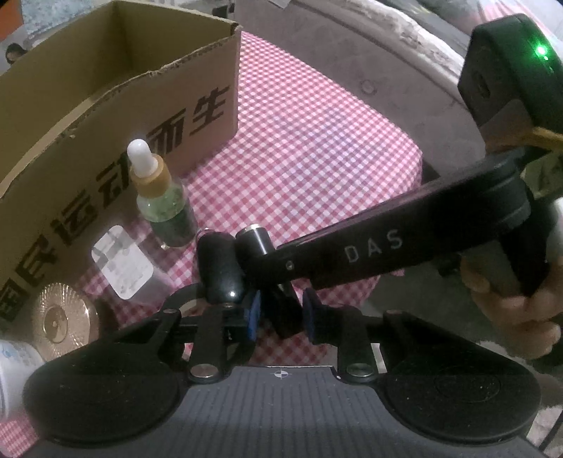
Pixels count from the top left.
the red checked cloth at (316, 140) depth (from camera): 237 mm
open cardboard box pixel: (116, 116)
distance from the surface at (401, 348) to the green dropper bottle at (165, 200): 131 mm
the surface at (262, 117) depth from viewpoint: 238 mm
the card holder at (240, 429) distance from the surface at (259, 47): Card holder not found
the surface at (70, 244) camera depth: 120 mm
